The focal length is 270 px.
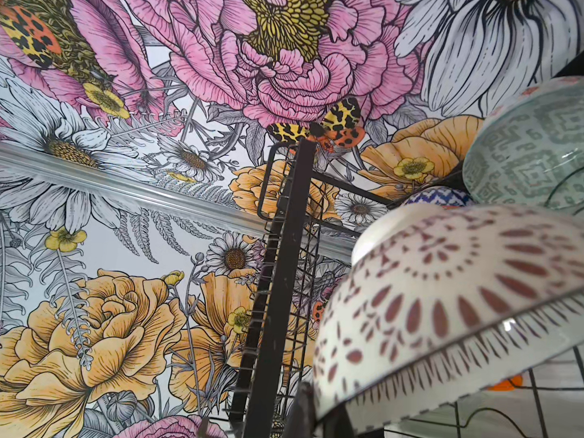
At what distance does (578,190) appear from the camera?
0.21 metres

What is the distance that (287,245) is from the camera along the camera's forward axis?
23.7 centimetres

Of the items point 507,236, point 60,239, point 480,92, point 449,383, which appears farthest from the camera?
point 60,239

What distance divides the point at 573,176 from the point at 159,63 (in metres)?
0.48

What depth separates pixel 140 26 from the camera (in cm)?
36.1

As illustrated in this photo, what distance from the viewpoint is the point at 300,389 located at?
83mm

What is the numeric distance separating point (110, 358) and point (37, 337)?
135mm

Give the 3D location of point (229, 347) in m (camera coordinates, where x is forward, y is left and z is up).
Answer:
(0.634, 0.143, -0.279)

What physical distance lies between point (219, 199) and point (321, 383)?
65.2 centimetres

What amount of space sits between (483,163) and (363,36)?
0.590 feet

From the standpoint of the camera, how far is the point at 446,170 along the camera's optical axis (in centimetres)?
44.3

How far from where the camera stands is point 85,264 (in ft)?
2.09

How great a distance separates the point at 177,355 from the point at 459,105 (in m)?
0.68

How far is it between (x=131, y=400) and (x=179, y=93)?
55.2 centimetres

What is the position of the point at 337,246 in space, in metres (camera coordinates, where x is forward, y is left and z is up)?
(0.761, -0.130, -0.074)

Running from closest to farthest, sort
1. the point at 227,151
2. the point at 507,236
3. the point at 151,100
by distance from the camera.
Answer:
the point at 507,236 < the point at 151,100 < the point at 227,151

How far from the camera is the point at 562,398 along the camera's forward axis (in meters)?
0.18

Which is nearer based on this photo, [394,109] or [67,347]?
[394,109]

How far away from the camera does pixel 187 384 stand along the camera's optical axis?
591 mm

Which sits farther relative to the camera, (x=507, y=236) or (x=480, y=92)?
(x=480, y=92)

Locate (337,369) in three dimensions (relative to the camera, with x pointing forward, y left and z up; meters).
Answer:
(0.071, -0.013, -0.038)

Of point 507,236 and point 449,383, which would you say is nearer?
point 507,236

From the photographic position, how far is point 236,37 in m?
0.34
